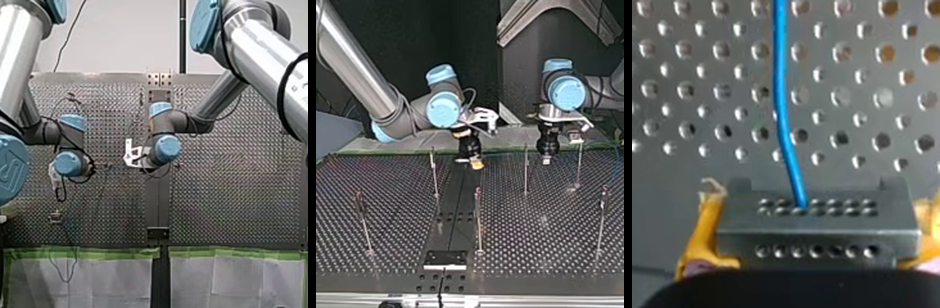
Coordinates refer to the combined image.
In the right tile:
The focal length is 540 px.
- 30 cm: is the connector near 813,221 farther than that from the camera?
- no
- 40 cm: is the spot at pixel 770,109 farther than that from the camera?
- no
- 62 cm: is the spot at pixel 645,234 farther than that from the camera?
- no
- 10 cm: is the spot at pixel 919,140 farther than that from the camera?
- yes
